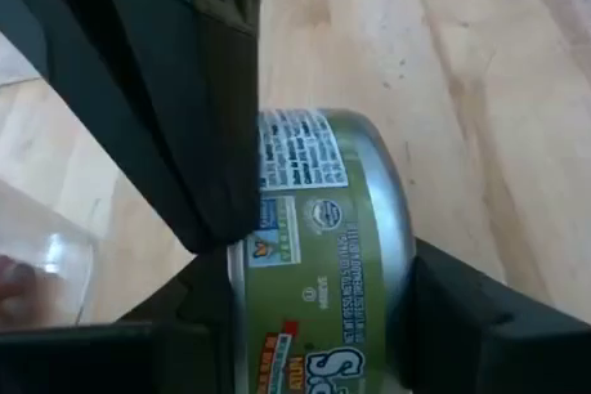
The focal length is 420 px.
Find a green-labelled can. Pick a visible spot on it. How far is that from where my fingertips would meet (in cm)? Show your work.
Where the fingertips would meet: pixel (317, 239), depth ≈ 11.0 cm
Green-labelled can: pixel (317, 251), depth ≈ 8.0 cm
Ahead = object depth - fingertip depth = 8.0 - 11.0 = -3.0 cm
Right of the fingertips ≈ -0.3 cm
Down from the fingertips ≈ -0.3 cm
Distance = √(ahead² + right² + down²) = √((-3.0)² + (-0.3)² + (-0.3)²) = 3.0 cm
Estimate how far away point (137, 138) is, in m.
0.068
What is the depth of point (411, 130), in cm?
18.3
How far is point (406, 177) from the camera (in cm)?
17.4
